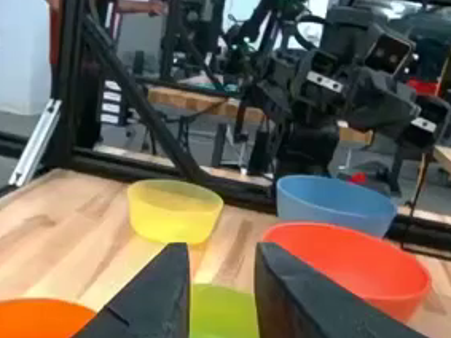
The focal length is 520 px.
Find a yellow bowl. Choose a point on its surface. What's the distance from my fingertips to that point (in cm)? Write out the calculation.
Where the fingertips would meet: pixel (232, 272), depth: about 10.9 cm
Yellow bowl: pixel (166, 227), depth: about 60.5 cm
Ahead = object depth - fingertip depth = 60.5 - 10.9 = 49.6 cm
Right of the fingertips: about -2.8 cm
Down from the fingertips: about 3.2 cm
Straight-line distance = sqrt(ahead^2 + right^2 + down^2) = sqrt(49.6^2 + (-2.8)^2 + 3.2^2) = 49.8 cm
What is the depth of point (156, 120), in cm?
76.4
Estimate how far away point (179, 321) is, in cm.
7.6
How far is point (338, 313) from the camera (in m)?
0.075
